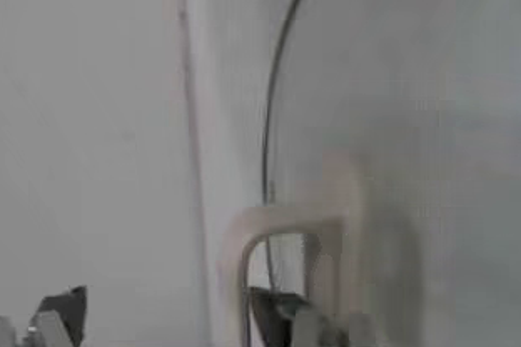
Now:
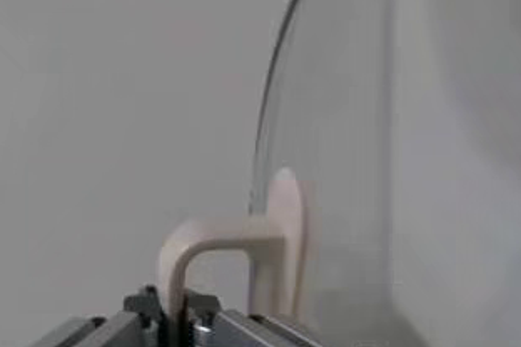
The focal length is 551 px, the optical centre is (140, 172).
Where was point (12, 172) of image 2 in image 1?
out of view
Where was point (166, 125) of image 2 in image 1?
out of view
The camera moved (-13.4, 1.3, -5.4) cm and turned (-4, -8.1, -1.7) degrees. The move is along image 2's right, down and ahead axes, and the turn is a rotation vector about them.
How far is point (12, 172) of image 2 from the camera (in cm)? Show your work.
Same point in image 1: out of view, so can't triangulate
Depth by eye ≈ 62.4 cm
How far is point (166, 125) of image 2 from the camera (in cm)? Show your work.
Same point in image 1: out of view, so can't triangulate
Depth by eye ≈ 60.4 cm
